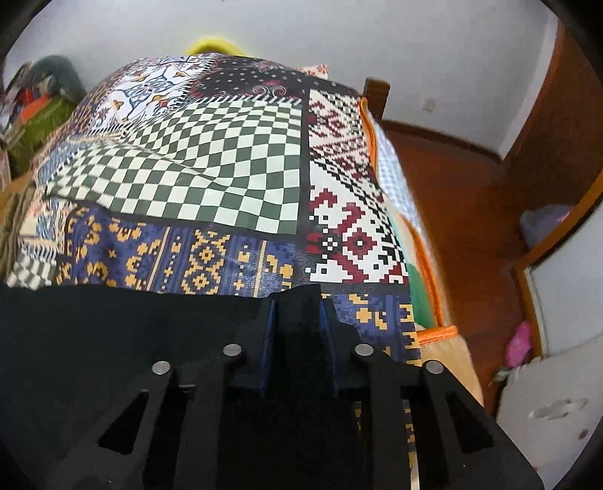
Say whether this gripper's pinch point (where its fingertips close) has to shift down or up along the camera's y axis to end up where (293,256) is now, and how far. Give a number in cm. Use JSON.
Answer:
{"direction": "up", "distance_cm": 3.2}

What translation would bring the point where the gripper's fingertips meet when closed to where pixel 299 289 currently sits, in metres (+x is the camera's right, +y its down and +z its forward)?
(0.002, -0.014, 0.004)

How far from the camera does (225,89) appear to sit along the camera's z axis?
0.263m

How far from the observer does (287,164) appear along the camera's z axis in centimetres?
19.1

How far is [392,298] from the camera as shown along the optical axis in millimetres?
133

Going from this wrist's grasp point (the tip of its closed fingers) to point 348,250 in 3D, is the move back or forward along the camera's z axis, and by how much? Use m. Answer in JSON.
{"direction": "forward", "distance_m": 0.024}

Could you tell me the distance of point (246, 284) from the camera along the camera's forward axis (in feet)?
0.463

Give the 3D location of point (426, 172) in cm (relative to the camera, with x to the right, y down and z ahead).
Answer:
(71.1, -42.0, 106.5)

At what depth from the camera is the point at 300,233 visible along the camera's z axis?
0.533 feet

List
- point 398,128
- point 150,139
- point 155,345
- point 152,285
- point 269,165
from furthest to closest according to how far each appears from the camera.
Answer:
point 398,128 → point 150,139 → point 269,165 → point 152,285 → point 155,345

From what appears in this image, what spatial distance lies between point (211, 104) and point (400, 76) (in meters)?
1.300

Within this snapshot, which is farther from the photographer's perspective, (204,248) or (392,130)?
(392,130)

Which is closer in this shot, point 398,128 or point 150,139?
point 150,139

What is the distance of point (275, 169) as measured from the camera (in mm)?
189

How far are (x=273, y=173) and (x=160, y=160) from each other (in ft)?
0.380

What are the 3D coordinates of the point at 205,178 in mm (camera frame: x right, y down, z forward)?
(-76, -61, 181)

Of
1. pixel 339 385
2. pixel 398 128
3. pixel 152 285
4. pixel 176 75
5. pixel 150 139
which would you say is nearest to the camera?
pixel 339 385

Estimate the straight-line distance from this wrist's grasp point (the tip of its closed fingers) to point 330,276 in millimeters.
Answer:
33

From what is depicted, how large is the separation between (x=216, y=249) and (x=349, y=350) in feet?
0.360

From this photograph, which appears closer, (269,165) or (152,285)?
(152,285)

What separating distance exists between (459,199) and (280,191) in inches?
47.72

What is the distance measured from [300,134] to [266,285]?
15.8cm

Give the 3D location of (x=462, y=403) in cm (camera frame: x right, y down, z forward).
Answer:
(5.1, 4.7, 4.5)

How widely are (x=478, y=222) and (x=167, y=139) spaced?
50.53 inches

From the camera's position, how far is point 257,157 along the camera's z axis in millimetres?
195

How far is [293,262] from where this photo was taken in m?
0.151

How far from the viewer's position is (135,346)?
10.4 centimetres
